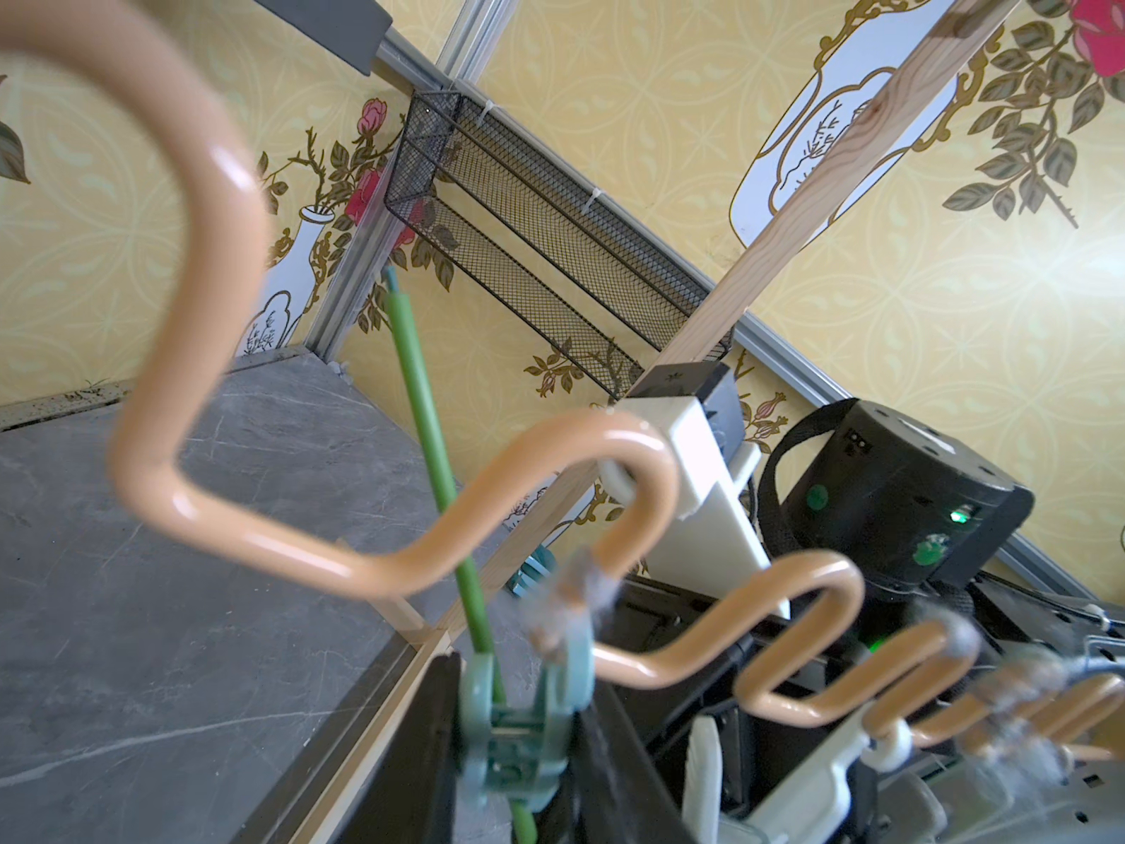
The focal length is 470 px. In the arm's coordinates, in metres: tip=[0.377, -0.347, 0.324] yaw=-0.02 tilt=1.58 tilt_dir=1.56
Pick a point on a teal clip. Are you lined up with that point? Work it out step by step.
Teal clip: at (494, 729)
Going straight down, the gripper lands at: (505, 679)
Gap right in the picture ≈ -0.006 m
Gap up in the picture ≈ -0.015 m
Picture right, in the arm's axes = (cos(yaw), sin(yaw)) = (cos(-0.02), sin(-0.02)) = (1.000, -0.020)
Picture up, in the arm's axes = (-sin(yaw), cos(yaw)) = (0.020, 1.000)
Move = gap right × picture right + gap up × picture up = -0.006 × (1.000, -0.020) + (-0.015) × (0.020, 1.000) = (-0.006, -0.015) m
Goal = tip + move = (0.377, -0.347) + (-0.006, -0.015) = (0.371, -0.362) m
Distance to move = √((-0.006)² + (-0.015)²) = 0.016 m
Lined up (within 0.02 m)? 0.016 < 0.02, so yes
